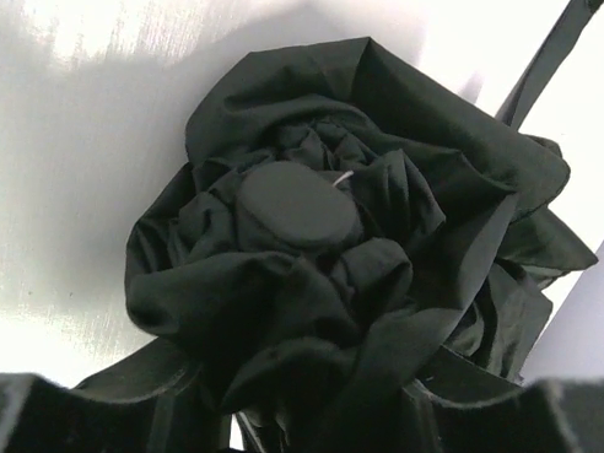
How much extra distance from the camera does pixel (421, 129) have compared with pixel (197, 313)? Measured from the camera, pixel (421, 129) sits behind pixel (197, 313) by 4.6 cm.
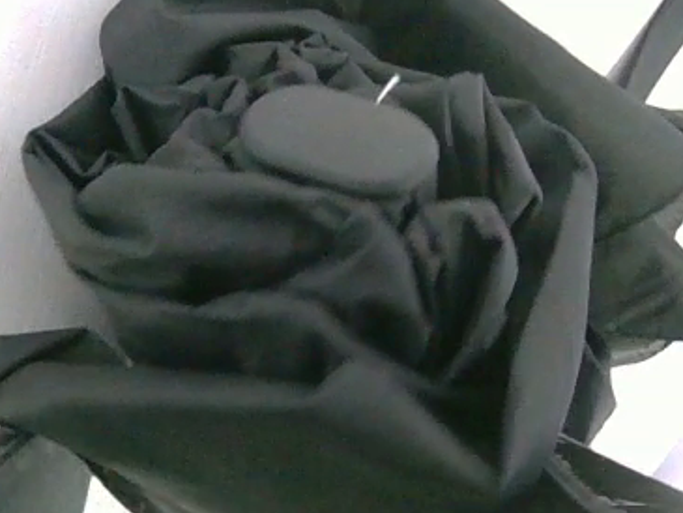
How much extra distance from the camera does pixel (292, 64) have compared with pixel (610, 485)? Measured from the camera, pixel (292, 64) sits behind pixel (610, 485) by 2.4 cm.
